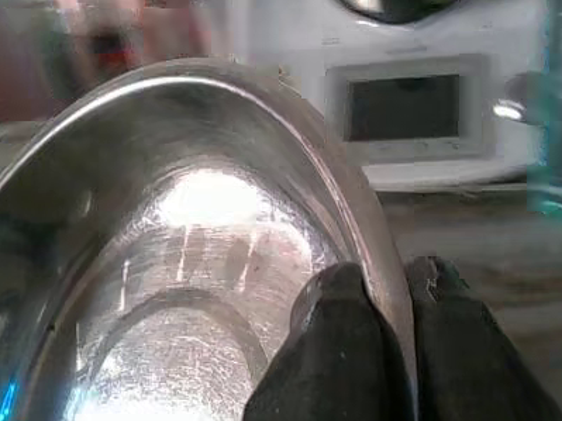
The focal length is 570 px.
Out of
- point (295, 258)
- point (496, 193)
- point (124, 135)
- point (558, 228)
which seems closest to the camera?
point (295, 258)

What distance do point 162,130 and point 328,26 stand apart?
14.15 inches

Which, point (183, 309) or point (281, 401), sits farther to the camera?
point (183, 309)

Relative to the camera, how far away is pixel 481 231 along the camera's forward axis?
1.223ft

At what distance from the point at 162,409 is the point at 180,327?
0.072 feet

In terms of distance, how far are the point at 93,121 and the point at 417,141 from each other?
0.30 m

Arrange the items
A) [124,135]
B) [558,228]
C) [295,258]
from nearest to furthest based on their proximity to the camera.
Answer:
[295,258] < [124,135] < [558,228]

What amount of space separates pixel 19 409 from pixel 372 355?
15.8 cm

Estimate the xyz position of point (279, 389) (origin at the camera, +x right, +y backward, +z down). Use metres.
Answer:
(0.000, -0.065, 0.021)

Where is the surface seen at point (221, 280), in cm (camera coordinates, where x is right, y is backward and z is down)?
(-1.5, -15.4, 1.9)

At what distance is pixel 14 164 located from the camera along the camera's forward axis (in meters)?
0.17

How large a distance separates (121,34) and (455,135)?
34.1 centimetres

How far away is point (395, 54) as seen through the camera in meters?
0.45

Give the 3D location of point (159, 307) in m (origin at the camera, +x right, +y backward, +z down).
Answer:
(-0.034, -0.166, 0.028)

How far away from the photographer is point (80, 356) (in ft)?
0.60

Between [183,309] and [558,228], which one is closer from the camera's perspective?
[183,309]

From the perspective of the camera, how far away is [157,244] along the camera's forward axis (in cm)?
17.5

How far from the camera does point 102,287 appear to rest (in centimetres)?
18.6

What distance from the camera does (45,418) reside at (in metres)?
0.18

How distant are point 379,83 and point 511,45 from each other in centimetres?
10.2

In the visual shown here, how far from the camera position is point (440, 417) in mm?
61

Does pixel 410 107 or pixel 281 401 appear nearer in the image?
pixel 281 401

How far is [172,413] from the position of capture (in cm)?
14.7
